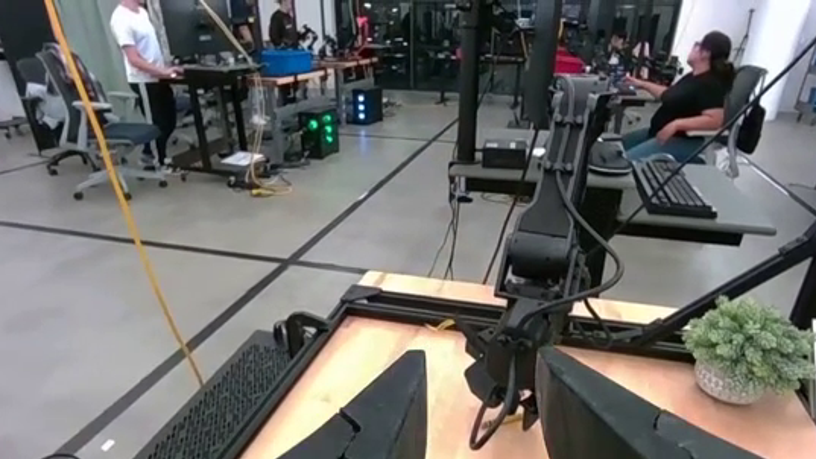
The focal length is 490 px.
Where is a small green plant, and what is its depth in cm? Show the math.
Location: (743, 339)
Endpoints: (736, 379), (772, 308)
Span in the image = √((772 - 736)² + (379 - 308)²) = 80 px
Physical span ≈ 10.7 cm
Distance = focal length × physical span / span in the image = 490 × 10.7 / 80 = 65.5 cm
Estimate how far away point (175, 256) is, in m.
2.98
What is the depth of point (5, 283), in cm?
264.9
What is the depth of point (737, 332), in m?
0.65
